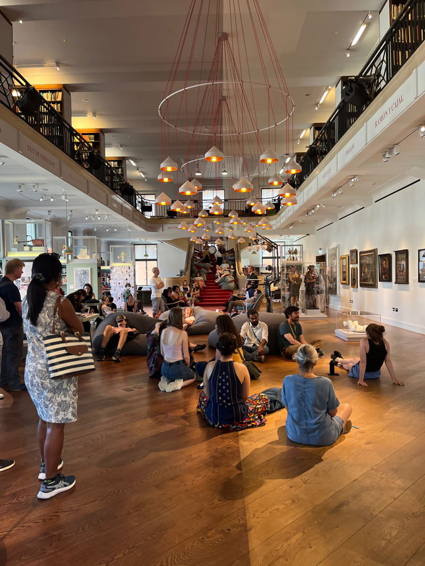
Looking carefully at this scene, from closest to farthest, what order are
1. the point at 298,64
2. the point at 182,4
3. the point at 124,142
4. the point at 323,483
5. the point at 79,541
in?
the point at 79,541, the point at 323,483, the point at 182,4, the point at 298,64, the point at 124,142

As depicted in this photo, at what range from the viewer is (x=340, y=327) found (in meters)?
9.84

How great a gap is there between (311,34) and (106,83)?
576 centimetres

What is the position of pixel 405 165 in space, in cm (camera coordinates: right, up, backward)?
(446, 272, -955)

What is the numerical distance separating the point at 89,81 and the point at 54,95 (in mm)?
1185

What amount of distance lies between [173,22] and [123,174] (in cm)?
1183

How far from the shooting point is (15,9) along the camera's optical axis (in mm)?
8344

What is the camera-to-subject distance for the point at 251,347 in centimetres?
712

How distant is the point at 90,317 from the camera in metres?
8.02

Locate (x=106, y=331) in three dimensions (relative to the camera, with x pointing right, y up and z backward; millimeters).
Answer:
(-1978, -907, -7738)

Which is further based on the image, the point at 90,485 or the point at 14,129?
the point at 14,129

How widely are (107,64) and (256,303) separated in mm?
7640

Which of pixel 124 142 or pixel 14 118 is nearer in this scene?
pixel 14 118

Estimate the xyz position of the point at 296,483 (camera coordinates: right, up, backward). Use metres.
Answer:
(0.62, -1.47, -3.03)

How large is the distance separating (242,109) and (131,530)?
38.9ft

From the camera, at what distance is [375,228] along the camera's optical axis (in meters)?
13.3

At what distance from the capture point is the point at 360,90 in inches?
335

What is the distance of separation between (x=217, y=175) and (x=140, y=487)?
25.6m

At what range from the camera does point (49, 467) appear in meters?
2.91

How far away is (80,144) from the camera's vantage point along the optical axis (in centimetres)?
1305

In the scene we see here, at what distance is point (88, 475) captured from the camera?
10.5 ft

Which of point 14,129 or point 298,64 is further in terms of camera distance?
point 298,64

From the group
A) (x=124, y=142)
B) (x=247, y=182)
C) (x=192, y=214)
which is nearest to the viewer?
(x=247, y=182)
